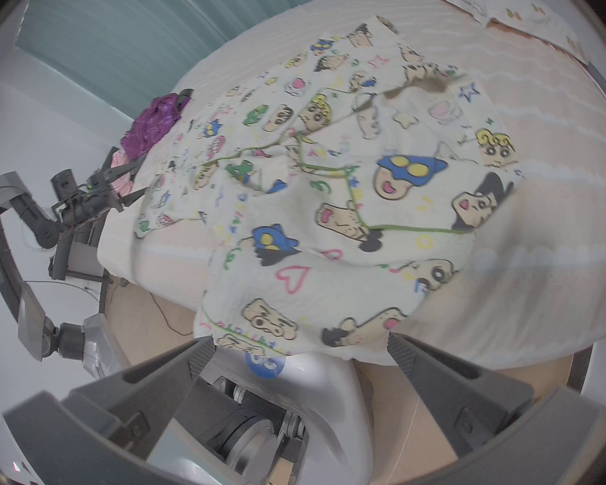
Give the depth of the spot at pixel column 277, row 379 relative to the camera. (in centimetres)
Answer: 29.4 cm
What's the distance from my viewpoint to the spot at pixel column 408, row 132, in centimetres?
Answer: 13.5 cm
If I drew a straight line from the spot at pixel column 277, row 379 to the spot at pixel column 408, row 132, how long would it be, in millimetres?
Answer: 409 mm
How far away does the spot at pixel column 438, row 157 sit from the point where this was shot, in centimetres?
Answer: 12.0 cm
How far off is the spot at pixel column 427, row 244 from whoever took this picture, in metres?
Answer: 0.120 m
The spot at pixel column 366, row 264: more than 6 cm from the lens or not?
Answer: yes
